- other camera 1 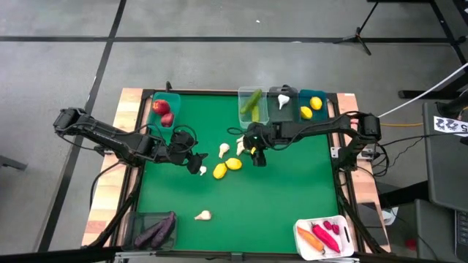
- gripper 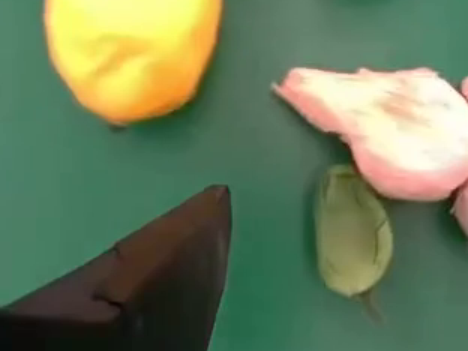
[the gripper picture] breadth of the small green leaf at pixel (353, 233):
1.1 inches
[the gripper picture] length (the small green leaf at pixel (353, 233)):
1.7 inches
